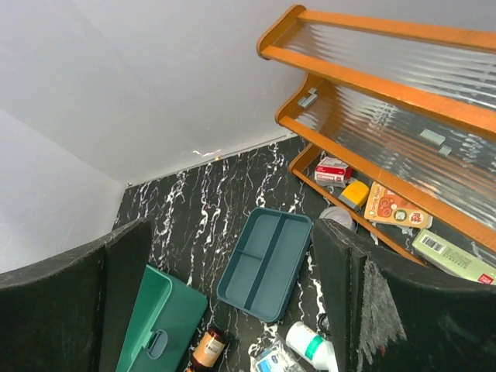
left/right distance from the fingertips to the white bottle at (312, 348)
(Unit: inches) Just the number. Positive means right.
4

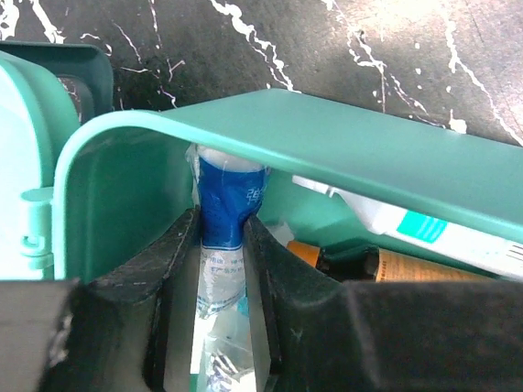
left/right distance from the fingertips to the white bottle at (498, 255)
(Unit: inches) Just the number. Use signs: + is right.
4

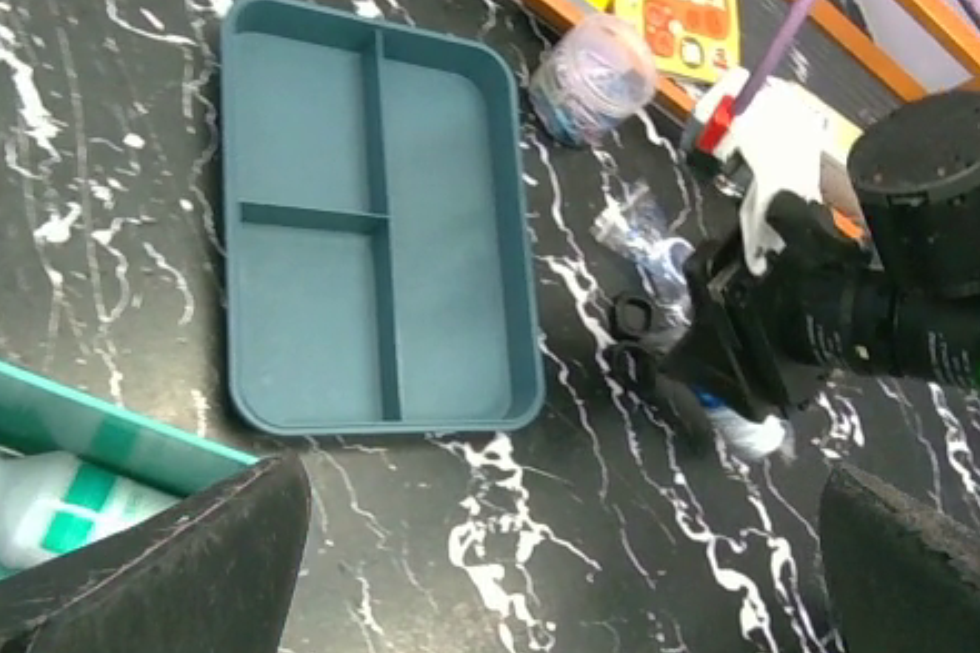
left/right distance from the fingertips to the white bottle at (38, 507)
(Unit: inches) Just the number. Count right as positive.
-7

